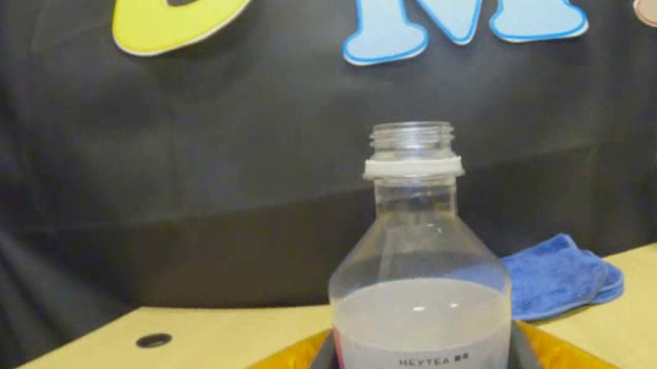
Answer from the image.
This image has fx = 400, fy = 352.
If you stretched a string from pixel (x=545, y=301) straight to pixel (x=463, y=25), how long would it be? Approx. 47.5cm.
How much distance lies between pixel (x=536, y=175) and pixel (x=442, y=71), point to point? Approx. 23.6cm.
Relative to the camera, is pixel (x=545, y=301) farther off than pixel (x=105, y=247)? Nope.
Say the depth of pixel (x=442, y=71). Approx. 55.2cm.
